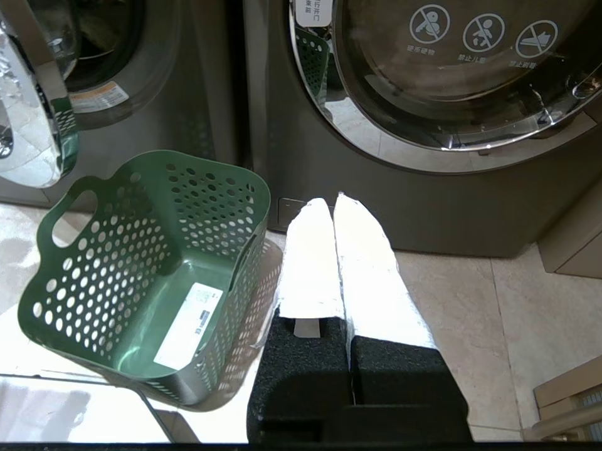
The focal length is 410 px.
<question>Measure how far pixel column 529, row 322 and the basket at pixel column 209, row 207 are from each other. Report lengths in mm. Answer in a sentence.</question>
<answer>It's about 755 mm.</answer>
